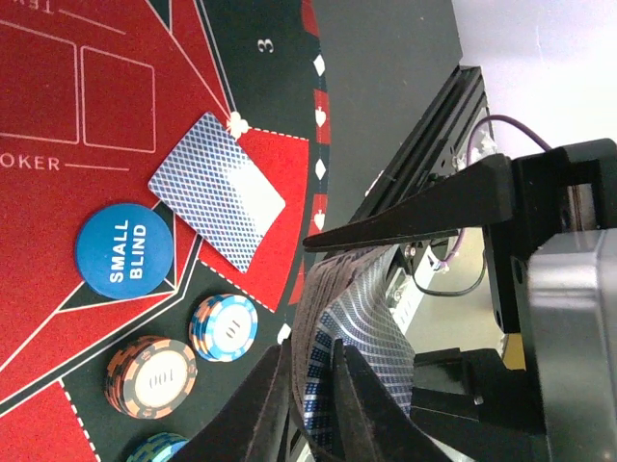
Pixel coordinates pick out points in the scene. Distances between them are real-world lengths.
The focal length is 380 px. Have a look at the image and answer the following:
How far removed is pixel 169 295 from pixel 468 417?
0.525 ft

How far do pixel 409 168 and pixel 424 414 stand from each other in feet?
1.131

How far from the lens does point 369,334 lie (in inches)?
4.85

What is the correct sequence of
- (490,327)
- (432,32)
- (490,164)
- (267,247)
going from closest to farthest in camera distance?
(490,164) → (267,247) → (432,32) → (490,327)

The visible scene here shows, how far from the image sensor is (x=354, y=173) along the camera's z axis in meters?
0.351

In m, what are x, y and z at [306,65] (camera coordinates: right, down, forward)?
(-0.003, -0.130, 0.292)

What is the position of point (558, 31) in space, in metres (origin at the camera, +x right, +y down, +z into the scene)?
(0.355, -0.289, 0.534)

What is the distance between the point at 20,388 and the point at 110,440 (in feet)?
0.175

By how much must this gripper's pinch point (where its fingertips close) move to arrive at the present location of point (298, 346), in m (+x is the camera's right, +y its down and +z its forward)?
(-0.004, -0.004, 0.001)

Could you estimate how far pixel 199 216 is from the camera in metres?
0.221

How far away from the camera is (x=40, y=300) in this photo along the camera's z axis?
6.46 inches

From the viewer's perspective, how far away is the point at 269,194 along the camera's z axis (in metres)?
0.264

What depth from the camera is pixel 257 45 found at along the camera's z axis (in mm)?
255

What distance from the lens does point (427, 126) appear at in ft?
1.607

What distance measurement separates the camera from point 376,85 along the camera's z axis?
376mm

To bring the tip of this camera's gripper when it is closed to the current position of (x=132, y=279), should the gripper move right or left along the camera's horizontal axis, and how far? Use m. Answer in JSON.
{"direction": "left", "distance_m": 0.091}

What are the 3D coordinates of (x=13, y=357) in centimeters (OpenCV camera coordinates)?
(-12.5, 5.2, 15.8)

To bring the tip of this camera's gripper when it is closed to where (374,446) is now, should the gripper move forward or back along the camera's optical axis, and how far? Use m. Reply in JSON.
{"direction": "back", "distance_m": 0.044}

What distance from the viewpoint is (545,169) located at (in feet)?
0.384

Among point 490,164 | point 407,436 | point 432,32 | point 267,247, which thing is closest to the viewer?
point 407,436

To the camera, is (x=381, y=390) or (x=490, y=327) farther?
(x=490, y=327)

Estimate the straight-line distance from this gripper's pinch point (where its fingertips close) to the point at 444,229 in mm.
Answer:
59

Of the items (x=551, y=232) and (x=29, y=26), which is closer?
(x=551, y=232)

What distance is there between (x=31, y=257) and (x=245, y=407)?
0.150m

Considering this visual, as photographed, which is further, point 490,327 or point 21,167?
point 490,327

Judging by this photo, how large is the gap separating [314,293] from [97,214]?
0.131 metres
